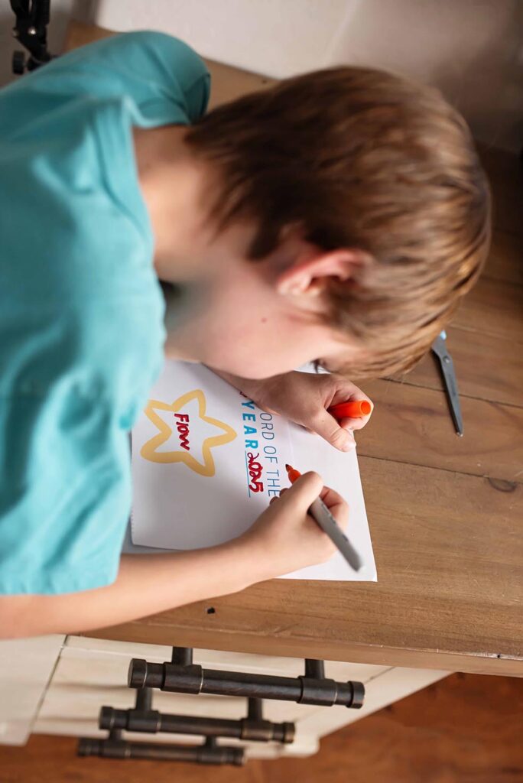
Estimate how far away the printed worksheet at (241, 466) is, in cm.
70.5
